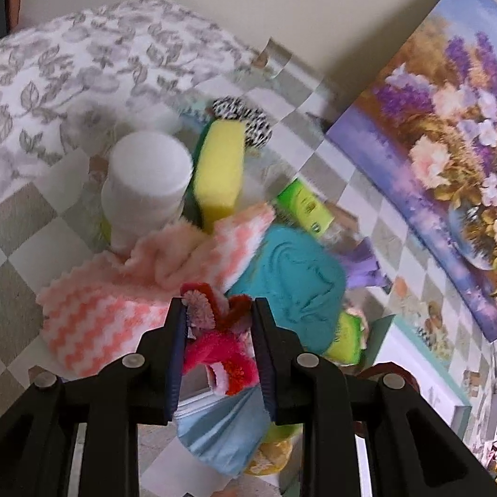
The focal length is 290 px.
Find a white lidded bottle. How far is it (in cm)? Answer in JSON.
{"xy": [147, 187], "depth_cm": 15.7}
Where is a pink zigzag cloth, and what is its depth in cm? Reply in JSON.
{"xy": [104, 313], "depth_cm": 19.8}
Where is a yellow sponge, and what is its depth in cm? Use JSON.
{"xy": [219, 172], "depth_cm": 19.5}
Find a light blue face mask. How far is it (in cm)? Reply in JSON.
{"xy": [222, 432], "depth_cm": 17.2}
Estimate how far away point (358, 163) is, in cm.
41.2
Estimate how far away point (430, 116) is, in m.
0.32
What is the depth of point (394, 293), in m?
0.33
